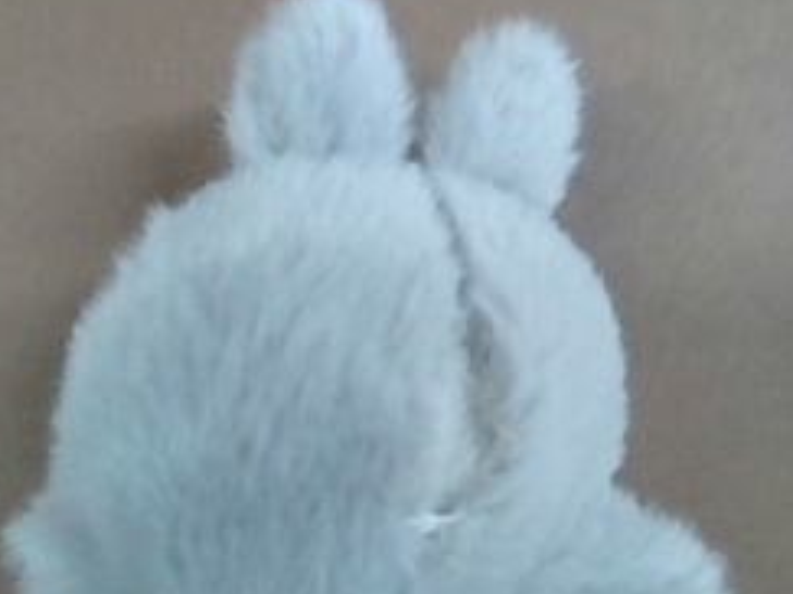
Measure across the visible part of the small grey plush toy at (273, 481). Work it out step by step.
Real span ≈ 7.0 cm
Endpoints: (8, 560), (621, 378)
Apparent span = sqrt((621 - 8)^2 + (560 - 378)^2) = 639 px
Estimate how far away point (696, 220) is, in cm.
20.9
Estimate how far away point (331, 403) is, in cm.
12.5
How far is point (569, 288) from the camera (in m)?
0.14
